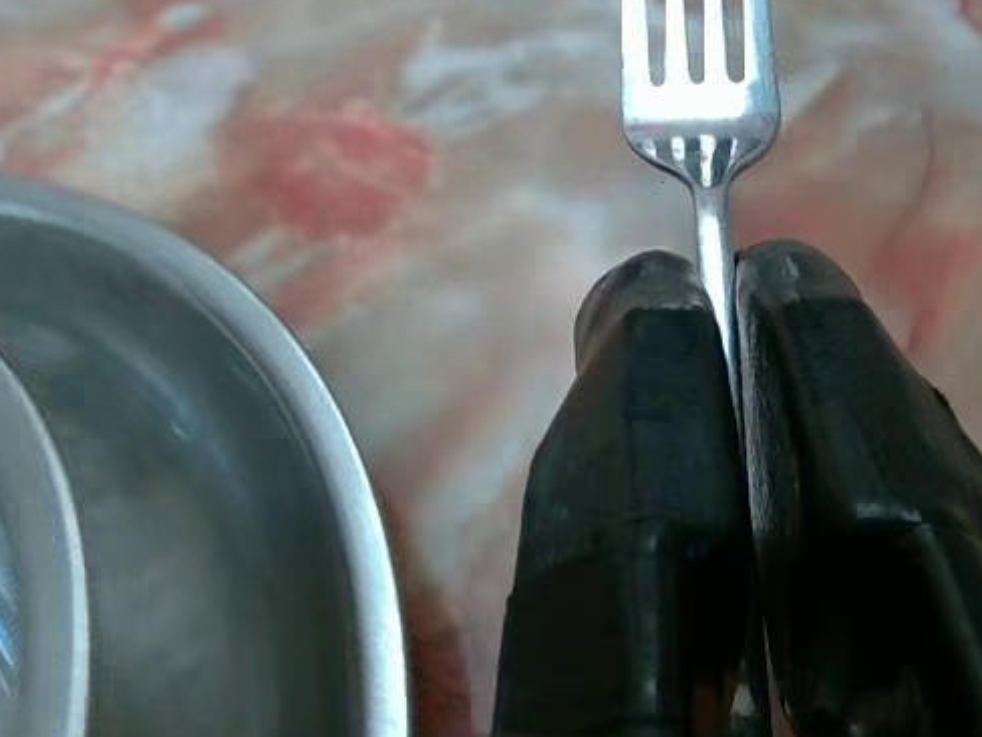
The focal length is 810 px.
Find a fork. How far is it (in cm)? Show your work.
Pixel: (699, 101)
Edge pixels: (627, 137), (775, 135)
Apparent size = √((775 - 627)² + (137 - 135)²) = 148 px
Actual size ≈ 2.3 cm
Distance = focal length × actual size / apparent size = 810 × 2.3 / 148 = 12.6 cm
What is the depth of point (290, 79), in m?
0.202
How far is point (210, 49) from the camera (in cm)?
21.0
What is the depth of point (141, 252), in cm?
12.8
